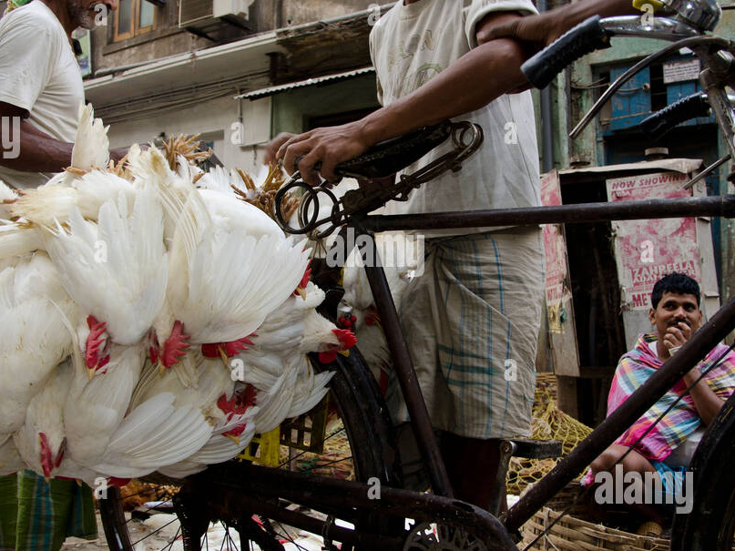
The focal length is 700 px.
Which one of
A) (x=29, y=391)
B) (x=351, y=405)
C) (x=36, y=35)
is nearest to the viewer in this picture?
(x=29, y=391)

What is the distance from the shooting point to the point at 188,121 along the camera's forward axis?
10131 millimetres

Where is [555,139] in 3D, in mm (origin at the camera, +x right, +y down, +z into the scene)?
(1932, -1392, 7170)

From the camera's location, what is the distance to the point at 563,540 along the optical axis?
2348 millimetres

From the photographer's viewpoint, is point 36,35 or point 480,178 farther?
point 36,35

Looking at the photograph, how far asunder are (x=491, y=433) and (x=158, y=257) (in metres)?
0.91

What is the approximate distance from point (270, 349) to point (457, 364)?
0.51 metres

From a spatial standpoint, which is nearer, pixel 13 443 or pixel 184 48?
pixel 13 443

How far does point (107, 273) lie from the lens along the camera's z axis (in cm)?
131

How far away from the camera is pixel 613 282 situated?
5879 mm

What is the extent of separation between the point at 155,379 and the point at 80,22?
160cm

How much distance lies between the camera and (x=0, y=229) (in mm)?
1447

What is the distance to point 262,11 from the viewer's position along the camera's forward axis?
31.5 ft

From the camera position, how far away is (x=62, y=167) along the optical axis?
209 centimetres

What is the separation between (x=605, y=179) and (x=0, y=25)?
451 cm

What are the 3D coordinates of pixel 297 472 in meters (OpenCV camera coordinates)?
(-0.17, 0.49, 1.70)

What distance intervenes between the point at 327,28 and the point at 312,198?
711 cm

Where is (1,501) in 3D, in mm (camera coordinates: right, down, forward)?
(-1106, 683, 2095)

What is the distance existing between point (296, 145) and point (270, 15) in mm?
8440

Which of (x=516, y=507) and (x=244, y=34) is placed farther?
(x=244, y=34)

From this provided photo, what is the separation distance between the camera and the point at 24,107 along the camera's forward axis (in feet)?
6.85

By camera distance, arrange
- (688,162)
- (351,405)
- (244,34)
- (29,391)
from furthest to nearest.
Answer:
(244,34) > (688,162) > (351,405) > (29,391)

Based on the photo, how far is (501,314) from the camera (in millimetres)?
1764
